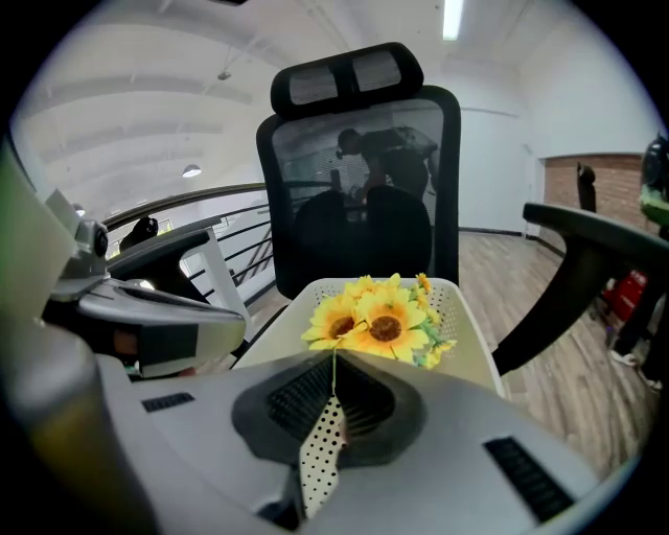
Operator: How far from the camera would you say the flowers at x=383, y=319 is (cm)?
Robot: 16.7
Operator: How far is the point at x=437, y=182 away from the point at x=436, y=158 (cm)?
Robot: 5.4
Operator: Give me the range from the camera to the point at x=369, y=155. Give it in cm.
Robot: 30.0
